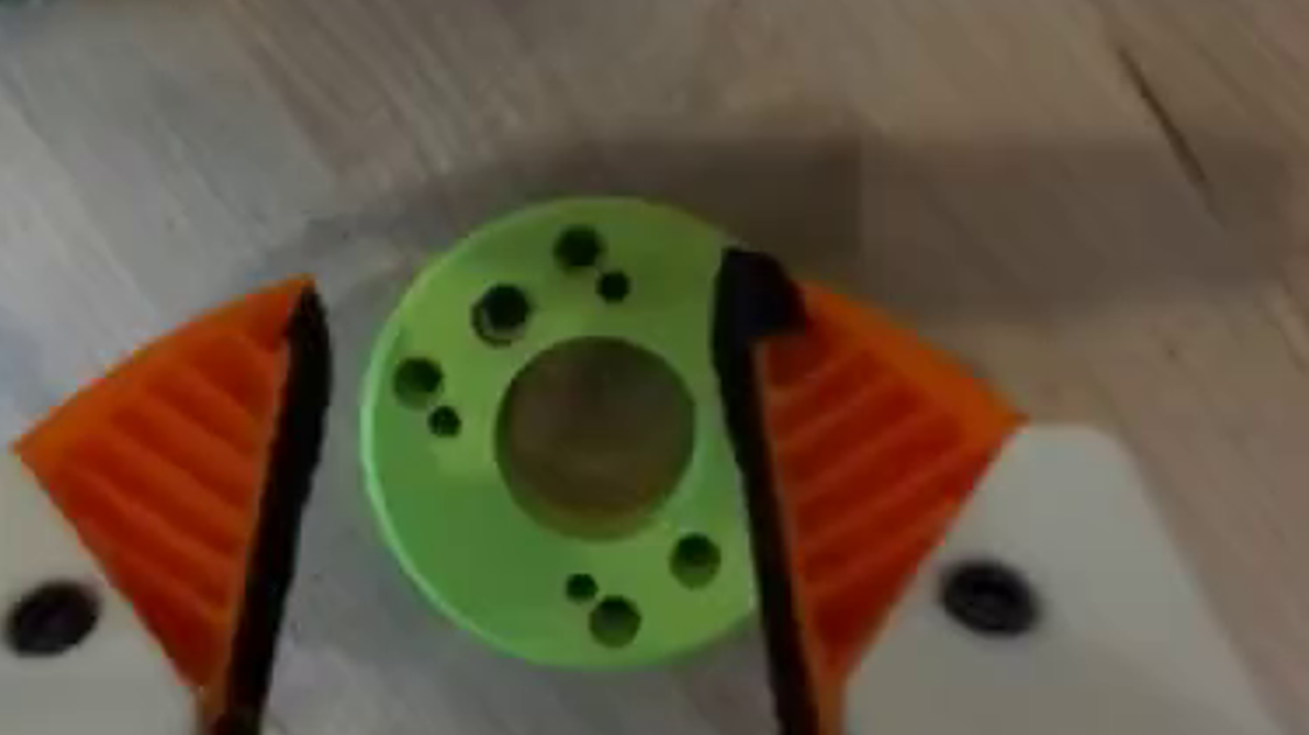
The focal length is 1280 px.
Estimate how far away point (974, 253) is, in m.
0.263
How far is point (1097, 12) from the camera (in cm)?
26.1
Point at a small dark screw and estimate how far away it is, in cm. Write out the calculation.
Pixel: (995, 607)
Endpoints: (943, 598), (1034, 598)
Span in pixels = 1034 - 943 = 91 px
Actual span: about 1.0 cm
Depth = focal length * actual span / span in pixels = 1280 * 1.0 / 91 = 14.1 cm
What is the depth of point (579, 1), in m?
0.266
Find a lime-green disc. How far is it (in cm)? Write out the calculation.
Pixel: (544, 418)
Endpoints: (532, 207), (569, 667)
Span in pixels = sqrt((569 - 532)^2 + (667 - 207)^2) = 461 px
Actual span: about 8.9 cm
Depth = focal length * actual span / span in pixels = 1280 * 8.9 / 461 = 24.7 cm
